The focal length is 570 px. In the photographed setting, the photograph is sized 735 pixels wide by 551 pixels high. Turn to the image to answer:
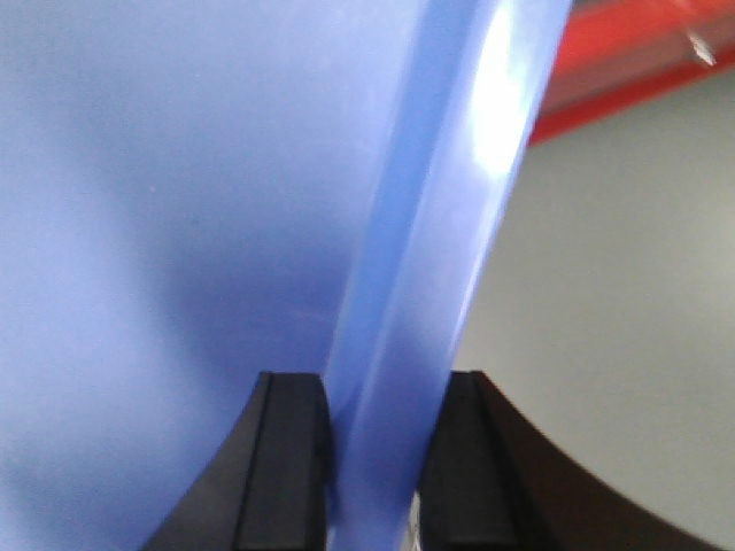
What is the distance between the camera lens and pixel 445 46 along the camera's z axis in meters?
0.119

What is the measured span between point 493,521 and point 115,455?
0.122m

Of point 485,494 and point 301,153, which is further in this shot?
point 301,153

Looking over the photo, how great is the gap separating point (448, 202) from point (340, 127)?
0.177 feet

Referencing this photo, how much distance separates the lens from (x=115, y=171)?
14.7 cm

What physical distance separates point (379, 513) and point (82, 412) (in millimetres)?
98

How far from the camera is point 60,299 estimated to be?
0.150 m

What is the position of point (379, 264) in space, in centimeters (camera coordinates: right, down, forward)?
(0.3, 0.2, 12.9)

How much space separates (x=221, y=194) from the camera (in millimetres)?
149

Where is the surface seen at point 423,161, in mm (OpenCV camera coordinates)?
(11, -19, 111)

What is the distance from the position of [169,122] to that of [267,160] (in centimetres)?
2.6

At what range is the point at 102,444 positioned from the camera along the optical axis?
0.158 metres

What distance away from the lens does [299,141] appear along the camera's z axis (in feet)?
0.483

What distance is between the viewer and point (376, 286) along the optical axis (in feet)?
0.418

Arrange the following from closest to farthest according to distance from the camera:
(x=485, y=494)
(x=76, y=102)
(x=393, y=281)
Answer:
(x=485, y=494), (x=393, y=281), (x=76, y=102)

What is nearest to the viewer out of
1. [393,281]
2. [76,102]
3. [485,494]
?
[485,494]

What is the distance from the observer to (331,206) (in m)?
0.147

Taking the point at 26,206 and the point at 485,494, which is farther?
the point at 26,206

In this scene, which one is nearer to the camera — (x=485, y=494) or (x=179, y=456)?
(x=485, y=494)

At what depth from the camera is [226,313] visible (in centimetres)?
15.5

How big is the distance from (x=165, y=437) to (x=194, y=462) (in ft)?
0.035

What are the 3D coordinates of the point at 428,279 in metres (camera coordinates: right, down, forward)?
(0.011, 0.004, 0.100)

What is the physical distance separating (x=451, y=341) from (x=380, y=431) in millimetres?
20
